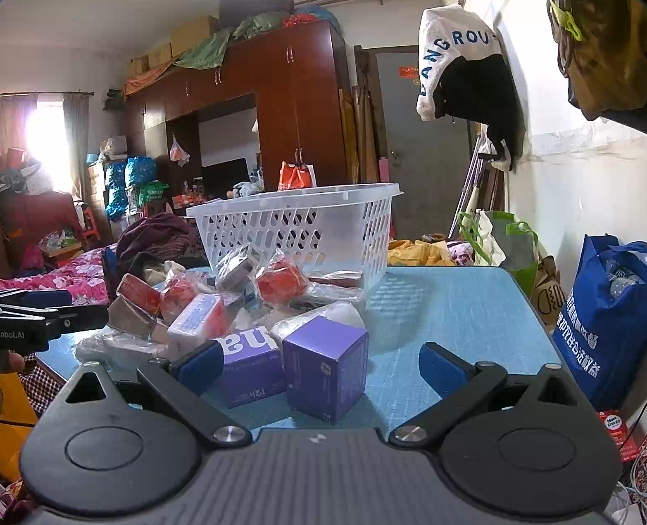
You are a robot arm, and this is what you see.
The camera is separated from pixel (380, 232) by 37.8cm.
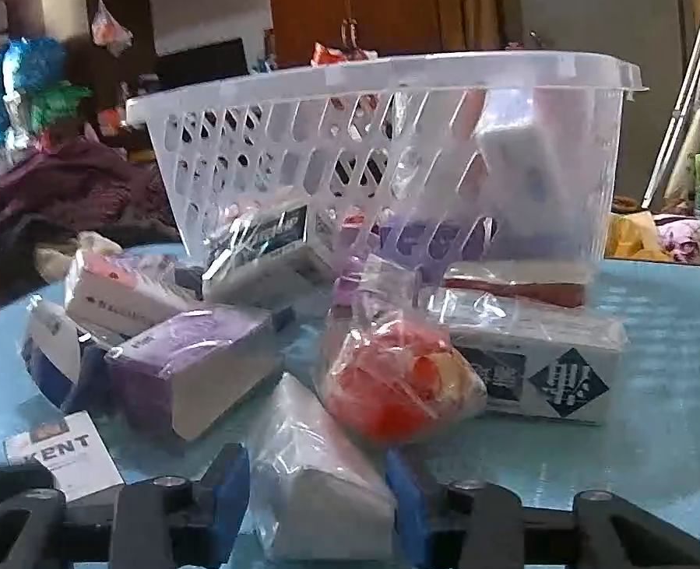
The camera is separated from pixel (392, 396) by 16.6cm.
